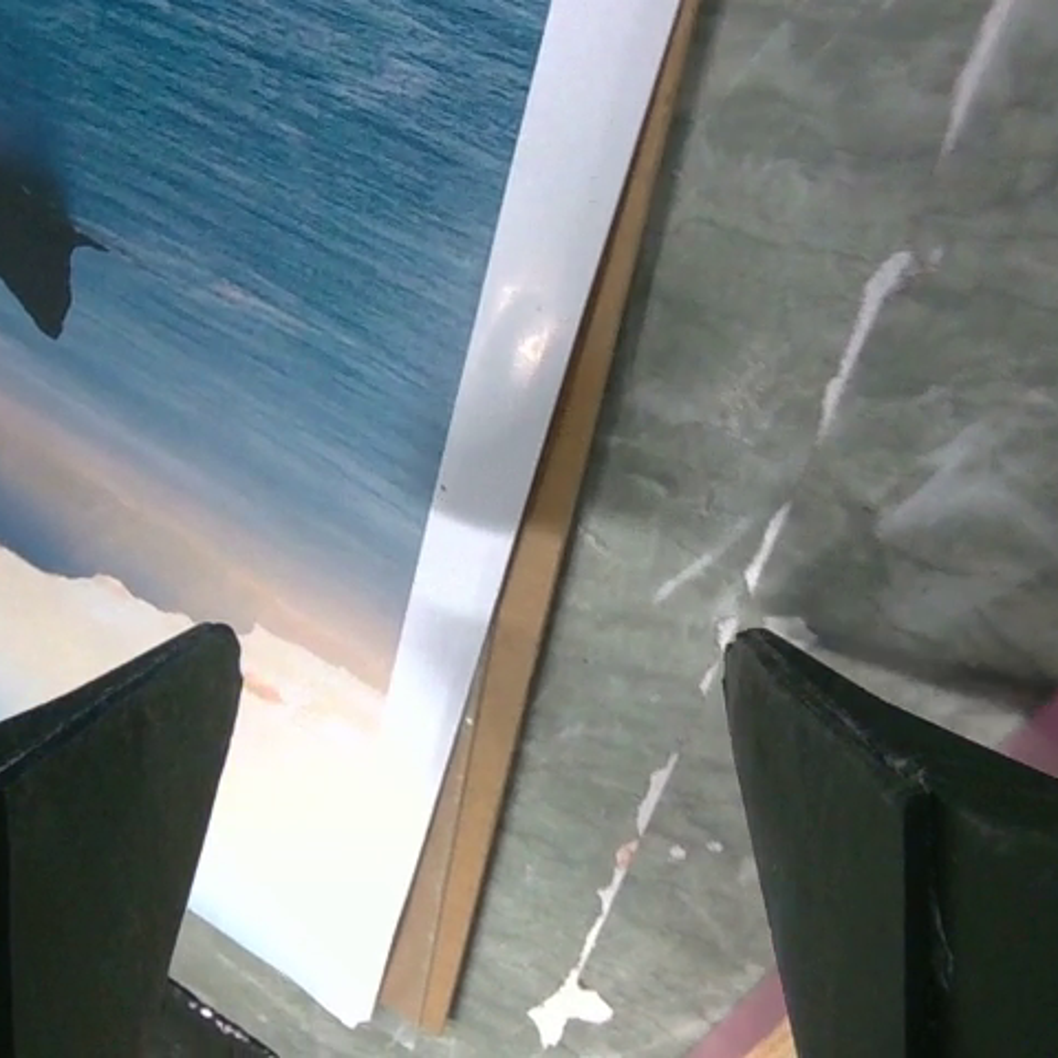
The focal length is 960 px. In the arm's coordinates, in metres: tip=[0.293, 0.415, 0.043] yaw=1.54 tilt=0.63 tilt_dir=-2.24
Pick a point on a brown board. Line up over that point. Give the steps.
Brown board: pixel (519, 640)
Going straight down, the gripper lands at: (564, 564)
Error right in the image ≈ -0.009 m
Error up in the image ≈ -0.020 m
Image right, in the arm's axes = (cos(yaw), sin(yaw)) = (cos(1.54), sin(1.54)) = (0.031, 1.000)
Image up, in the arm's axes = (-sin(yaw), cos(yaw)) = (-1.000, 0.031)
Move = error right × image right + error up × image up = -0.009 × (0.031, 1.000) + (-0.020) × (-1.000, 0.031) = (0.020, -0.010) m
Target = tip + move = (0.293, 0.415) + (0.020, -0.010) = (0.313, 0.405) m
Length of the move = √(0.020² + (-0.010)²) = 0.022 m
Lined up before moving (within 0.02 m)? 0.022 ≥ 0.02, so no
